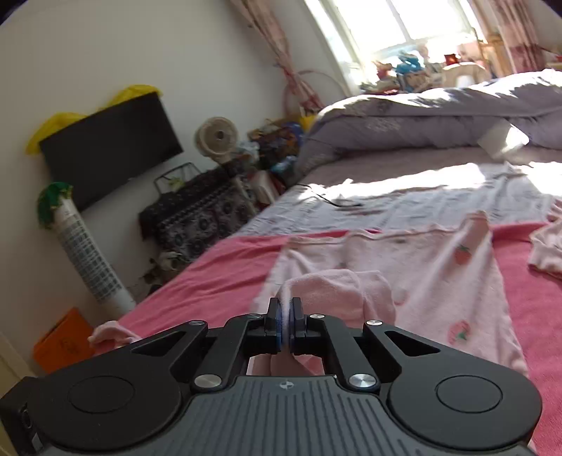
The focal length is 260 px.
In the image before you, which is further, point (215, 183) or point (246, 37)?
point (246, 37)

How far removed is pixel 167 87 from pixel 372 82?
2.091 metres

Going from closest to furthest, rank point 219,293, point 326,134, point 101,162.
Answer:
1. point 219,293
2. point 326,134
3. point 101,162

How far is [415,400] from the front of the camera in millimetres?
45

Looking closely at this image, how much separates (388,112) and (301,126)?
1480mm

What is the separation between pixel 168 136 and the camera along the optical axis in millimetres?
1554

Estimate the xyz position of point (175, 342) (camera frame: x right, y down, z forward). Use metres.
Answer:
(-0.038, 0.034, 0.079)

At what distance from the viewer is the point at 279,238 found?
1.883 feet

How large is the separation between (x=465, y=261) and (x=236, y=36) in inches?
113.46

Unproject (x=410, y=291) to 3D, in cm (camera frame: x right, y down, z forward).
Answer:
(15.2, 6.1, 29.4)

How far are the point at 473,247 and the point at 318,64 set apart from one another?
245.8 centimetres

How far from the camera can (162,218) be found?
138.3 centimetres

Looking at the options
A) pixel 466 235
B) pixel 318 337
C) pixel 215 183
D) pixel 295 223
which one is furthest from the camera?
pixel 215 183

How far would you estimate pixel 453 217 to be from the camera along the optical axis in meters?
0.406

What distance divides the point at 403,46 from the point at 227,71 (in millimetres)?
1900

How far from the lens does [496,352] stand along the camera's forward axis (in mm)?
163

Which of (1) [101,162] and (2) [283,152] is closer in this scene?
(1) [101,162]

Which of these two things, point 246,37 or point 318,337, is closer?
point 318,337

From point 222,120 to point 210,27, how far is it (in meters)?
1.393

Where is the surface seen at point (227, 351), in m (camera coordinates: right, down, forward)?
(-0.017, 0.032, 0.071)

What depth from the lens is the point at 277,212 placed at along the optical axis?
77.0 cm

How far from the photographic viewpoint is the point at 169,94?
159.2cm

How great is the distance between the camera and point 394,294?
0.993 ft
